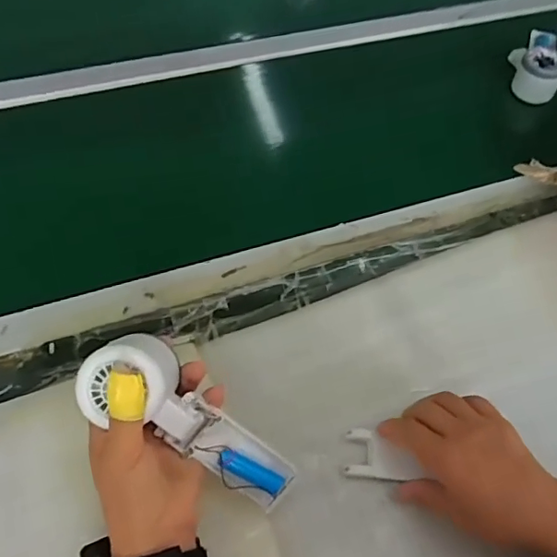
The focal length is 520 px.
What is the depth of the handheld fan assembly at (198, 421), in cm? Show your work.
Opposite edges: (78, 370), (295, 475)
True size ≈ 16.7 cm
Size in pixels = √((295 − 78)² + (475 − 370)²) = 241 px
Depth = focal length × true size / size in pixels = 520 × 16.7 / 241 = 36.0 cm
